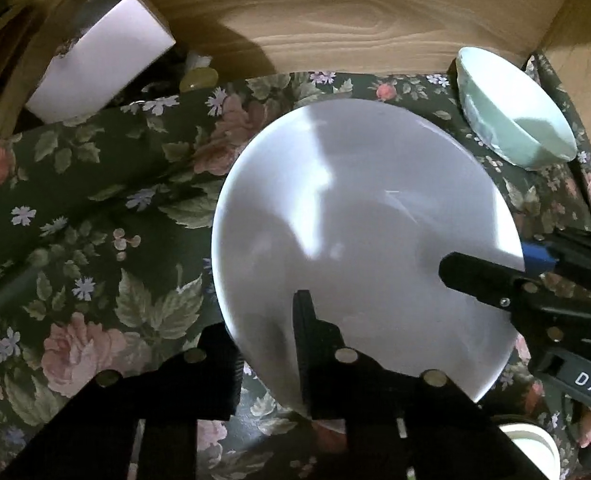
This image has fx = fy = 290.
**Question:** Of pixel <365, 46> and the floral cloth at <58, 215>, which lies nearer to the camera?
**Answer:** The floral cloth at <58, 215>.

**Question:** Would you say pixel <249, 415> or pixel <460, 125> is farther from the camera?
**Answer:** Pixel <460, 125>.

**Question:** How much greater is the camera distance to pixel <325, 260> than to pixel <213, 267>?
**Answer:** 5.5 centimetres.

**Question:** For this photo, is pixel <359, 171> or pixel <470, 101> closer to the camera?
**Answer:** Pixel <359, 171>.

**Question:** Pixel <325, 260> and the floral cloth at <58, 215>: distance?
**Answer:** 12.6 centimetres.

